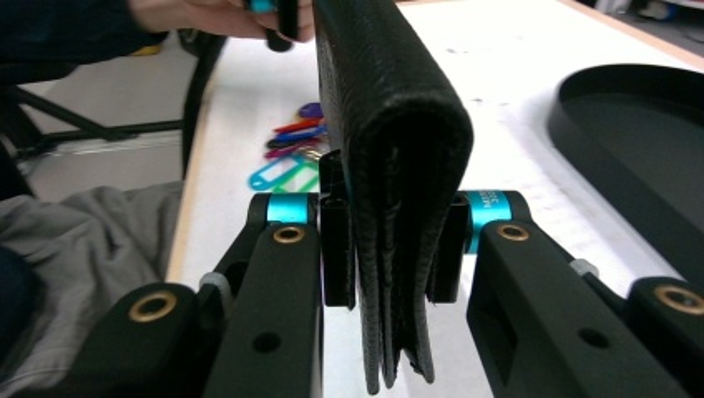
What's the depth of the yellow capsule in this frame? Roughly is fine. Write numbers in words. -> Not visible
Give me the range from the camera to the folded wallet. Roughly is fine. Write numbers in words. -> Fifty-seven millimetres
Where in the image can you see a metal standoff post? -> No metal standoff post in this image
